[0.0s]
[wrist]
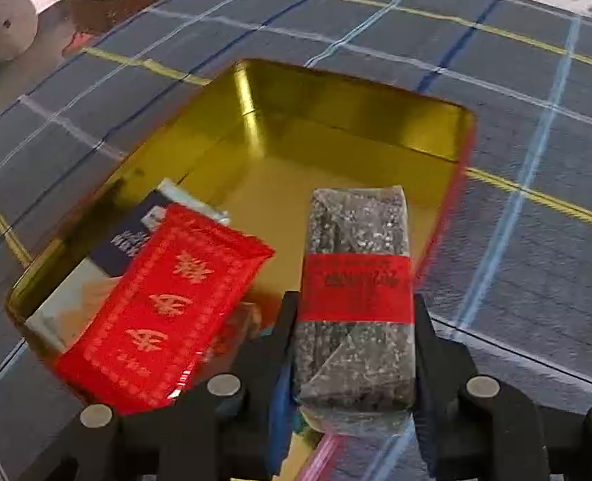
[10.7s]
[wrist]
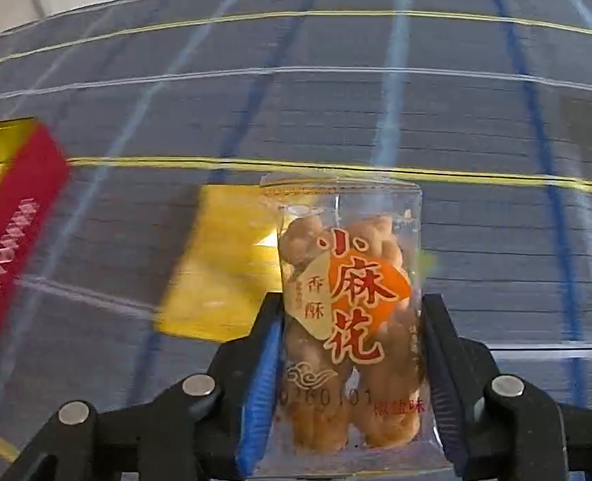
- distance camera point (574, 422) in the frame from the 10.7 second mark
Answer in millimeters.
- 65 mm
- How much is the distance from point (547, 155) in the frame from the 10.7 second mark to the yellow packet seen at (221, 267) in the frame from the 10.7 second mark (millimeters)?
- 210 mm
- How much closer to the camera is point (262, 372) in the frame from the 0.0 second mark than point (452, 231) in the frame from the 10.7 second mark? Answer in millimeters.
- 133 mm
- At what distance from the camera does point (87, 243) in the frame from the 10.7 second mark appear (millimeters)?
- 261 mm
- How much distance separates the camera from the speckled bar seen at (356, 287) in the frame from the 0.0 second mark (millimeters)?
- 100 mm
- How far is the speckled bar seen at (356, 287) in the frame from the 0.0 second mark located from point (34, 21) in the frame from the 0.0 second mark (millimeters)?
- 3078 mm
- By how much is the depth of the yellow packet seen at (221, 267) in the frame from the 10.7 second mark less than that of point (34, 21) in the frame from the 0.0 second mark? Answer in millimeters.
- 1964 mm
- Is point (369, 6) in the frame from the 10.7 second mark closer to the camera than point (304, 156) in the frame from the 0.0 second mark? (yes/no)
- No
